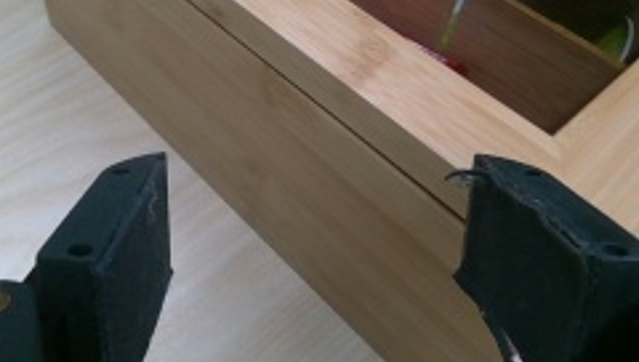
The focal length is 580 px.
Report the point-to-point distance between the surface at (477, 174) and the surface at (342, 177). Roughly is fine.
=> Approximately 6 centimeters.
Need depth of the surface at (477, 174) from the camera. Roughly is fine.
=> The surface at (477, 174) sits about 10 centimeters away.
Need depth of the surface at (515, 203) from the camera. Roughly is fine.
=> Approximately 9 centimeters.
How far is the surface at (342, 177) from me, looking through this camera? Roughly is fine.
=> 15 centimeters from the camera.
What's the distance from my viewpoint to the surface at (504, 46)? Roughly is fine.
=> The depth is 19 centimeters.
